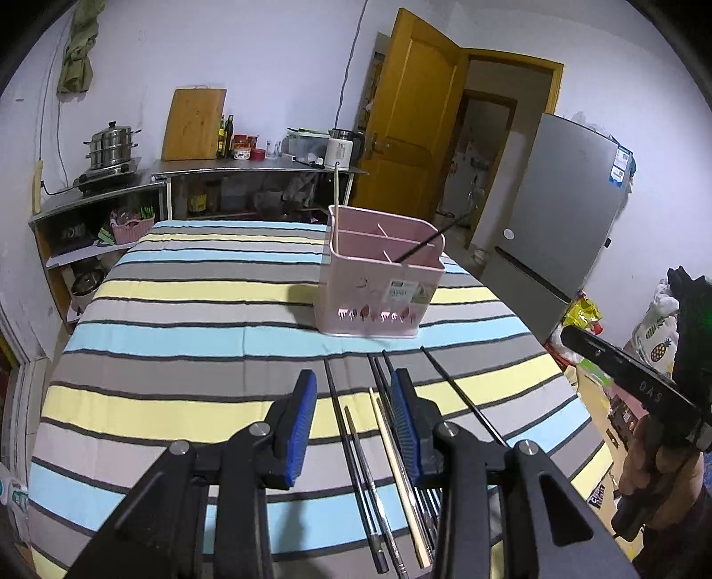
[request] How far is the spot at column 469, row 426 from the spot at column 470, row 107? (in centimeters) Just the number.
[reply] 399.3
[request] Which is the more distant of the spot at column 507, row 301 and the spot at column 369, row 497?
[reply] spot at column 507, row 301
[request] Of the spot at column 470, row 107 and the spot at column 469, row 426, which lies nearer to the camera?
[reply] spot at column 469, row 426
